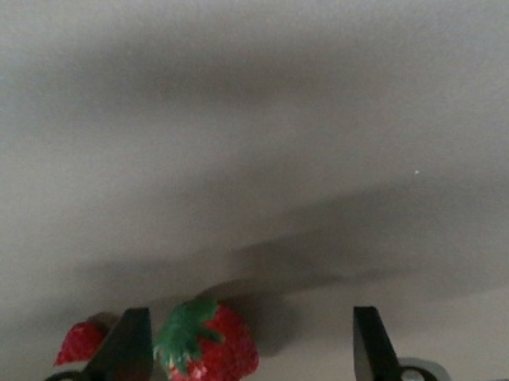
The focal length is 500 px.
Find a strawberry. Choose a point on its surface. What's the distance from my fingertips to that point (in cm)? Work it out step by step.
Where the fingertips would meet: pixel (252, 324), depth ≈ 16.4 cm
Strawberry: pixel (203, 345), depth ≈ 16.5 cm
Ahead = object depth − fingertip depth = 16.5 − 16.4 = 0.1 cm
Right of the fingertips ≈ -1.7 cm
Down from the fingertips ≈ 0.8 cm
Total distance = √(ahead² + right² + down²) = √(0.1² + (-1.7)² + 0.8²) = 1.9 cm
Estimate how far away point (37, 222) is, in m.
0.176
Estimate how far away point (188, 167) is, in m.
0.168
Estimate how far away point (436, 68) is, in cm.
15.6
